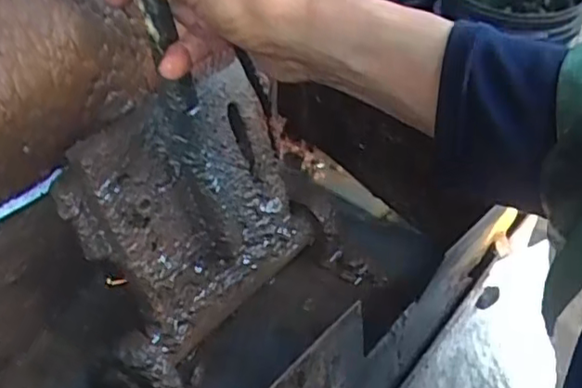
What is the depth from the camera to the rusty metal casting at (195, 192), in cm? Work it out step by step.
Opposite edges: (125, 110), (251, 291)
True size across the line of sight ≈ 16.7 cm
Apparent size = √((251 − 125)² + (291 − 110)²) = 221 px
Focal length ≈ 630 px
Distance = focal length × true size / apparent size = 630 × 16.7 / 221 = 47.6 cm
